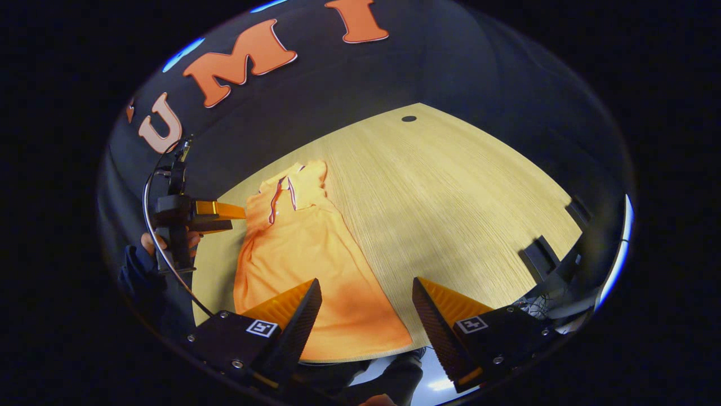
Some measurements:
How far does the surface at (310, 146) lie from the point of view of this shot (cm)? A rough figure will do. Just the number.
64
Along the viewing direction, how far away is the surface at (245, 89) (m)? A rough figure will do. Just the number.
0.37
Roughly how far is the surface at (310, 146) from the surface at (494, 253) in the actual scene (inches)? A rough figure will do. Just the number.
27
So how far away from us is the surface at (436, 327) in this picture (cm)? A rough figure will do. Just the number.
8
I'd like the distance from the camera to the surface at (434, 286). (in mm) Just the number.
121
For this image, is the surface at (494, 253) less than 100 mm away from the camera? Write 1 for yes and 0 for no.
0
